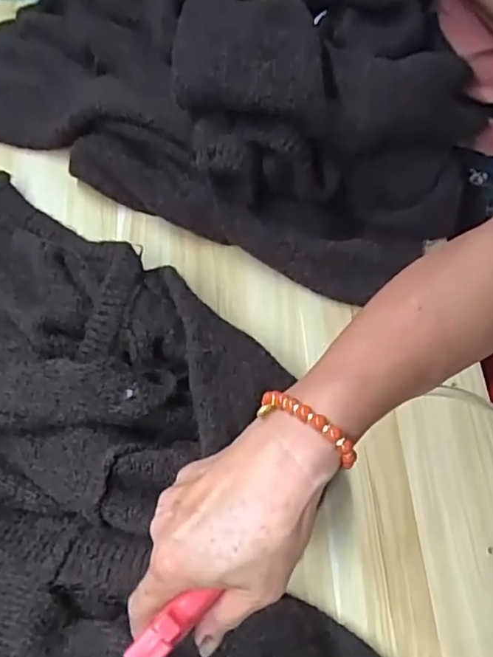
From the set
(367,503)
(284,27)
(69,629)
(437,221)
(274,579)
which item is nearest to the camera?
(274,579)

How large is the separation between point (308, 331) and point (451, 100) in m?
0.312

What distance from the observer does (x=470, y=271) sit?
32.8cm

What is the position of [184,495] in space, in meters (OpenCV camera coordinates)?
(-0.033, 0.089, 0.294)

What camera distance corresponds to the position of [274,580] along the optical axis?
0.270 meters

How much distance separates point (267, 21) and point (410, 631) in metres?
0.621

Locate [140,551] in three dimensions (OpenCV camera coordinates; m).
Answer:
(-0.087, 0.185, 0.455)

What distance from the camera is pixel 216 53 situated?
607 mm

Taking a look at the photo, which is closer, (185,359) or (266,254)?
(185,359)

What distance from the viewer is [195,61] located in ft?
2.002

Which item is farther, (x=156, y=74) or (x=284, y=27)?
(x=156, y=74)

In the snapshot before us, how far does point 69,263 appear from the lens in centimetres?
60.3

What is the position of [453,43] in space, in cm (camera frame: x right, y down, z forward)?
(24.0, -32.5, 68.1)

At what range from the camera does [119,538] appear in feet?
1.531

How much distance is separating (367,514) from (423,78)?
47.8 centimetres

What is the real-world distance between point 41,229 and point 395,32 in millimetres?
457

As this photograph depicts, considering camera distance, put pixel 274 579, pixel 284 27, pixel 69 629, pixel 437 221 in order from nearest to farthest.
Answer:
pixel 274 579 → pixel 69 629 → pixel 284 27 → pixel 437 221

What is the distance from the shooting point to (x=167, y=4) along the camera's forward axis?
0.651m

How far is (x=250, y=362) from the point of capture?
0.559m

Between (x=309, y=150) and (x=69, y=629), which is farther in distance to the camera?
(x=309, y=150)

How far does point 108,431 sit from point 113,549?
102 millimetres

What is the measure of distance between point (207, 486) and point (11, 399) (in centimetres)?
29.0

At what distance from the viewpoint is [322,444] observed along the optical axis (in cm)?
27.3
